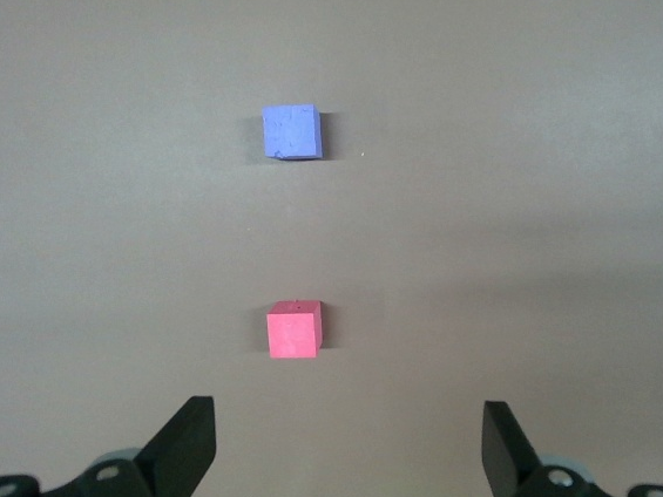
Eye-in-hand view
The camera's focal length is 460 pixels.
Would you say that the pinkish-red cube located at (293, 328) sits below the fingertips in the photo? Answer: no
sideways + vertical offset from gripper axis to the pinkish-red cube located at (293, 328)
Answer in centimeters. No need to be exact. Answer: left by 10 cm; down by 7 cm
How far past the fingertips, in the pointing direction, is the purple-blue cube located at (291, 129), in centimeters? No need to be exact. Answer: 39 cm
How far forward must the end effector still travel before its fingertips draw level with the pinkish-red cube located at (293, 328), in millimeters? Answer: 406 mm
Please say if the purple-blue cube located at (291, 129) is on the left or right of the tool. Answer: left
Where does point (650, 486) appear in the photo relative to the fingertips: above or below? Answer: below
